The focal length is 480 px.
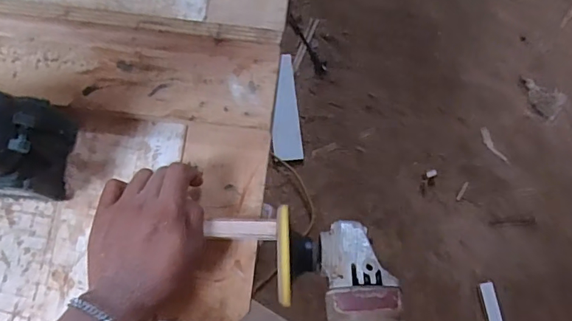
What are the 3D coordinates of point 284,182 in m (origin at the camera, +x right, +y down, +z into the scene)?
(-0.004, 0.061, 1.310)

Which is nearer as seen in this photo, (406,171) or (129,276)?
(129,276)

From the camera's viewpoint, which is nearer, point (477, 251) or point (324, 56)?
point (477, 251)

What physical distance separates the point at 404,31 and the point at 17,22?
3.643 ft

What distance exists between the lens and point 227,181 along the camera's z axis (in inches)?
18.85

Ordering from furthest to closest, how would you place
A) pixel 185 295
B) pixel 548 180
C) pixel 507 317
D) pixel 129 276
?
1. pixel 548 180
2. pixel 507 317
3. pixel 185 295
4. pixel 129 276

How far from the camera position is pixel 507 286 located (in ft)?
3.901

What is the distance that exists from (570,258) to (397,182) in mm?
482

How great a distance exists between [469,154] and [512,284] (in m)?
0.366

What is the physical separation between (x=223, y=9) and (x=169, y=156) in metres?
0.175

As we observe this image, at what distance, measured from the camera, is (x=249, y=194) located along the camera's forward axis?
47.3cm

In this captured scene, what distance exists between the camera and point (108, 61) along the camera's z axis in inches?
19.16

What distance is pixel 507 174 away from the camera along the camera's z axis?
130.1 centimetres

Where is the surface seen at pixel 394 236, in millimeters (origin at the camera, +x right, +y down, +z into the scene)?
(299, 210, 1306)

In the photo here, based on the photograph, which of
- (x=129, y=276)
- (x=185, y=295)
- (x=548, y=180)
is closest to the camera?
(x=129, y=276)

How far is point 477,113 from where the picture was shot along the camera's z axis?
1.345 meters

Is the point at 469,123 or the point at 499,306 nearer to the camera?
the point at 499,306

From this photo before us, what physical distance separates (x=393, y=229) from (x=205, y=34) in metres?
0.960

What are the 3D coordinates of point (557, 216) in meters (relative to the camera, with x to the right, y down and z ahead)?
(0.727, 0.149, 1.272)

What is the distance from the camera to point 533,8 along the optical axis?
138.3cm

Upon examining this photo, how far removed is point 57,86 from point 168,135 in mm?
120

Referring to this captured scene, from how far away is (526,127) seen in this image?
4.317 feet

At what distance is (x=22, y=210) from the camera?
0.467m
